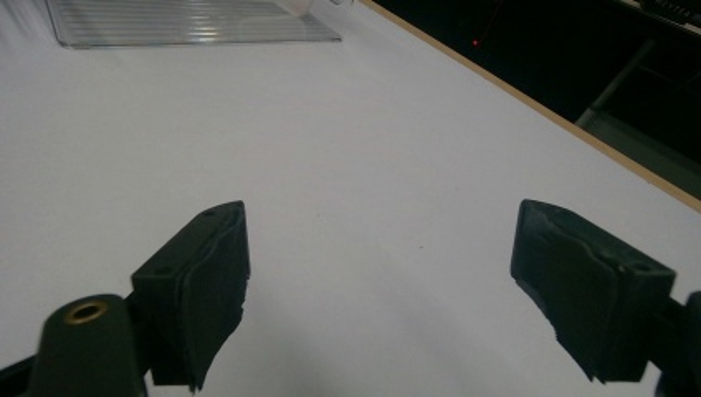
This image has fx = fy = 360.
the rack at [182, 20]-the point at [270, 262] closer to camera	The point at [270, 262].
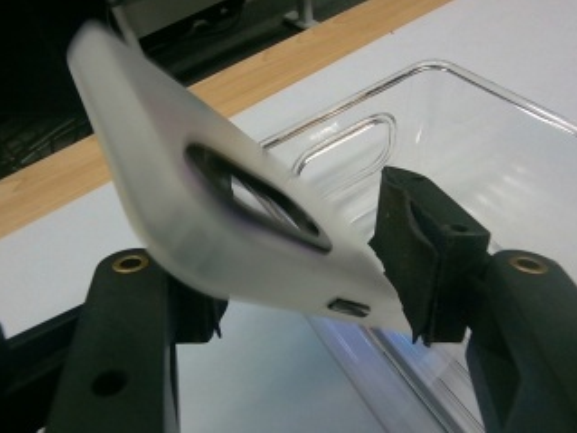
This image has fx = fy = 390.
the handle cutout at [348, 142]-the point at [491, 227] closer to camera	The point at [491, 227].
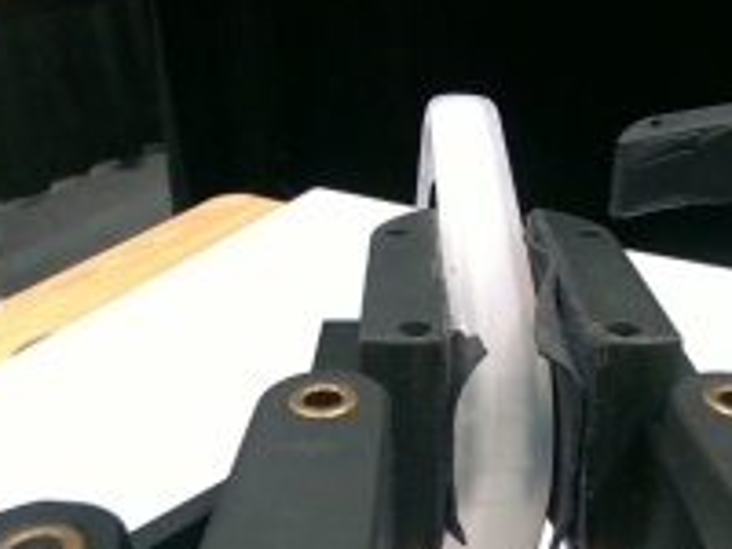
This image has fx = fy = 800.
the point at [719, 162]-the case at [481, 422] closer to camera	The case at [481, 422].
